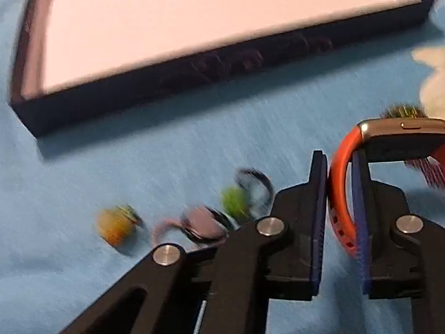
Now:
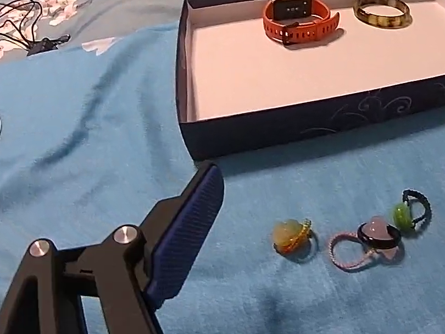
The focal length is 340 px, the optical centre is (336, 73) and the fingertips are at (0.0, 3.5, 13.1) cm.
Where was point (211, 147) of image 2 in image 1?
[49, 121]
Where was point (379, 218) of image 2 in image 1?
[201, 205]
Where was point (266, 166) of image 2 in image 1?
[102, 138]
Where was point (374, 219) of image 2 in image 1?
[197, 205]
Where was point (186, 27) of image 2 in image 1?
out of view
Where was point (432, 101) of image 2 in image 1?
[292, 54]
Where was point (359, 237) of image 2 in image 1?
[184, 226]
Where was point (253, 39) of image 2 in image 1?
out of view
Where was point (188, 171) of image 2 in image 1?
[30, 150]
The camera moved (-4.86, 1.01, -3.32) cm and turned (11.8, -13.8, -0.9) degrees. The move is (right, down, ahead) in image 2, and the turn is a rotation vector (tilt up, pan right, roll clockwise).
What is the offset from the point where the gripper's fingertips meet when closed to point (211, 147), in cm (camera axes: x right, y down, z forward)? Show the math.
In image 1: (49, 121)
Lens distortion: too large to triangulate
Estimated depth ≈ 19.2 cm
Right of the camera ≈ -7.6 cm
Down from the camera ≈ 4.5 cm
Offset = (right, down, depth) - fingertips = (-7.6, 4.5, 19.2) - (0.0, 3.5, 13.1) = (-7.6, 1.0, 6.1) cm
Would the fingertips close on that exact spot? no
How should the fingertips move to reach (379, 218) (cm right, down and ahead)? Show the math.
In image 1: (201, 205)
Lens distortion: too large to triangulate
Estimated depth ≈ 15.9 cm
Right of the camera ≈ 2.1 cm
Down from the camera ≈ 7.3 cm
Offset = (right, down, depth) - fingertips = (2.1, 7.3, 15.9) - (0.0, 3.5, 13.1) = (2.1, 3.8, 2.8) cm
Would the fingertips close on that exact spot? no
